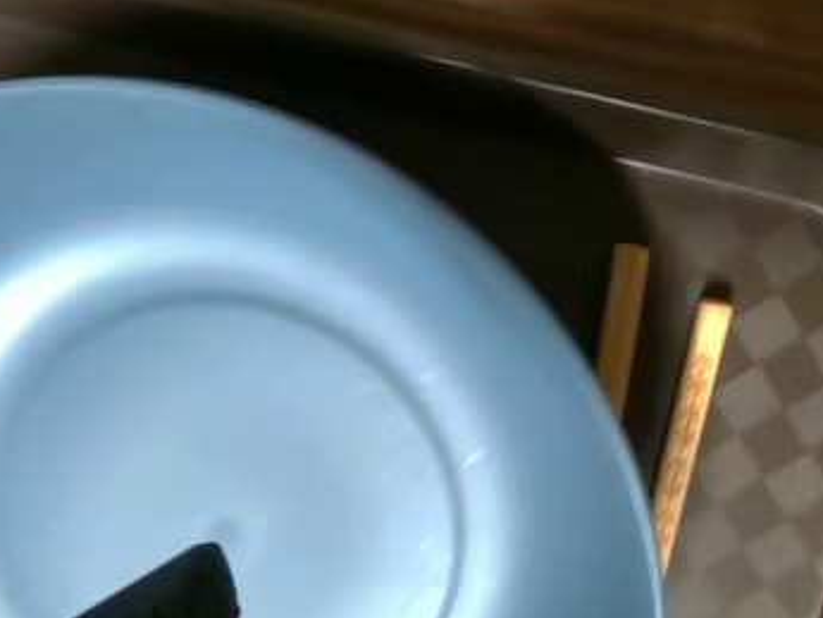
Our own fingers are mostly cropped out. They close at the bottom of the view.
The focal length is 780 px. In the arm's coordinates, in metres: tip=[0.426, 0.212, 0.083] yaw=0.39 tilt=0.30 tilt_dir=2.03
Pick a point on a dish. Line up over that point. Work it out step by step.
Dish: at (149, 340)
Where the gripper would land: (534, 464)
Gap right in the image ~ -0.089 m
Gap up in the image ~ 0.020 m
Image right, in the arm's axes = (cos(yaw), sin(yaw)) = (cos(0.39), sin(0.39)) = (0.925, 0.380)
Image up, in the arm's axes = (-sin(yaw), cos(yaw)) = (-0.380, 0.925)
Move = gap right * image right + gap up * image up = -0.089 * (0.925, 0.380) + 0.020 * (-0.380, 0.925) = (-0.090, -0.015) m
New position = tip + move = (0.426, 0.212) + (-0.090, -0.015) = (0.336, 0.197) m
Distance to move = sqrt((-0.090)**2 + (-0.015)**2) = 0.091 m
Lined up already (within 0.02 m)? 0.091 >= 0.02, so no
